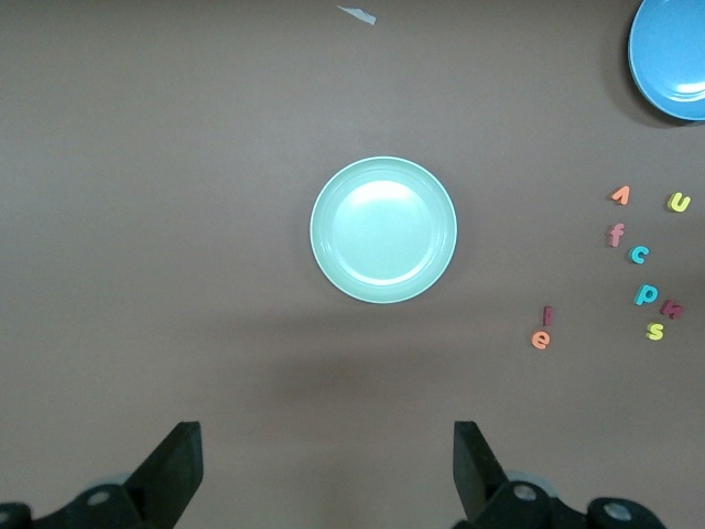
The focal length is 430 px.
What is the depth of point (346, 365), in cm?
62.3
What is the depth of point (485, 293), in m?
0.613
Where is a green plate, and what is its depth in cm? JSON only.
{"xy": [384, 230], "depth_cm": 59.4}
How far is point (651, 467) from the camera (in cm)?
65.2
